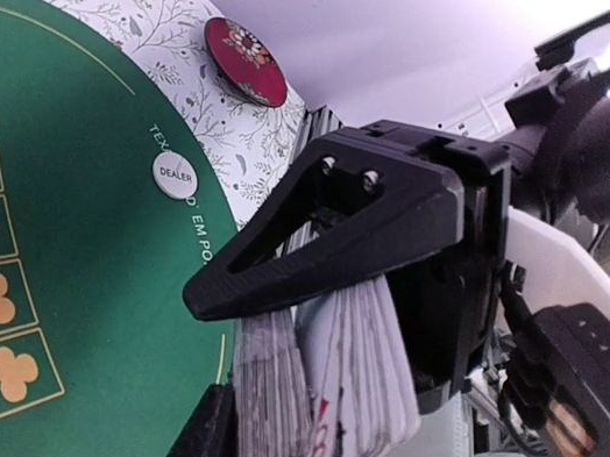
Of the two sideways gaps around the white DEALER disc, is the gap to the left border the smaller one? -> yes
Told to pick the object farther right in the photo, which should the robot choose: the edge-on cards at (x=321, y=392) or the white DEALER disc? -> the edge-on cards
If you index the photo as a matrix with rows counted from the top, does the white DEALER disc sit in an earlier row than the edge-on cards at (x=321, y=392)? -> yes
